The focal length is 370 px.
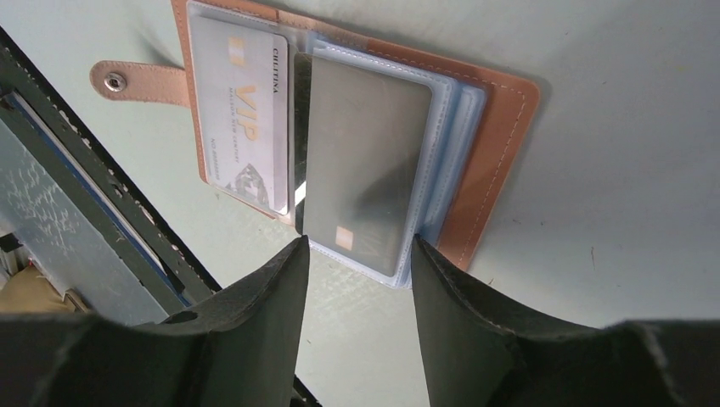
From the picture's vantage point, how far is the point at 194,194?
247 millimetres

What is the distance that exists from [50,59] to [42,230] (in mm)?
352

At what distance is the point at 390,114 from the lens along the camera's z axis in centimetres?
12.6

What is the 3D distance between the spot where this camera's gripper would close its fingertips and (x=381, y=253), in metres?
0.013

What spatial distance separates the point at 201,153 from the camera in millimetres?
206

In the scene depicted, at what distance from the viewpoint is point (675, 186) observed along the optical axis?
102 millimetres

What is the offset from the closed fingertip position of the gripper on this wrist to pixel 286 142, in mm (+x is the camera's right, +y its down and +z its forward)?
(-32, -44, 13)

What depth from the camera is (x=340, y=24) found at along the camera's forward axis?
0.132m

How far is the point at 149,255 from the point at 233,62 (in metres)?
0.257

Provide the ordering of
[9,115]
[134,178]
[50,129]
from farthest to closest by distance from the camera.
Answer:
[9,115] > [50,129] > [134,178]

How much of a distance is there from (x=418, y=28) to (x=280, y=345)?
10.4cm

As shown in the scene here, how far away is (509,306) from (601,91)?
0.067 meters

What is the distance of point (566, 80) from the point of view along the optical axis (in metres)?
0.104

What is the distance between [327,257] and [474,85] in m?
0.123

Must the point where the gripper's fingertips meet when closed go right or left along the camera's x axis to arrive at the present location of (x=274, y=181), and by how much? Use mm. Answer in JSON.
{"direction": "left", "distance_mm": 41}

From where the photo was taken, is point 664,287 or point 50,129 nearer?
point 664,287

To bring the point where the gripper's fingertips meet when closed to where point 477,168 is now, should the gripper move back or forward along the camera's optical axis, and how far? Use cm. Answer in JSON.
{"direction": "back", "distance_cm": 2.1}

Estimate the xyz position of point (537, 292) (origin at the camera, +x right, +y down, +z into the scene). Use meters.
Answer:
(0.068, 0.034, 0.141)

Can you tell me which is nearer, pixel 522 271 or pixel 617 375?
pixel 617 375

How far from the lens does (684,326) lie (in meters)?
0.032

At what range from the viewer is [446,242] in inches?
5.92

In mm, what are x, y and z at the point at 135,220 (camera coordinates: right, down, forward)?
(-198, 14, 316)

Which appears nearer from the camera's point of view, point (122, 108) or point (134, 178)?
point (122, 108)

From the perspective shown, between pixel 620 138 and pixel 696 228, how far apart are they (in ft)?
0.112

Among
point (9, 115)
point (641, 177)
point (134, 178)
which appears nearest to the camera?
point (641, 177)

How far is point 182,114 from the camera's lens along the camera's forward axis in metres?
0.211

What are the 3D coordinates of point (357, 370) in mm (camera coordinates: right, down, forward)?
(-4, 111, 241)
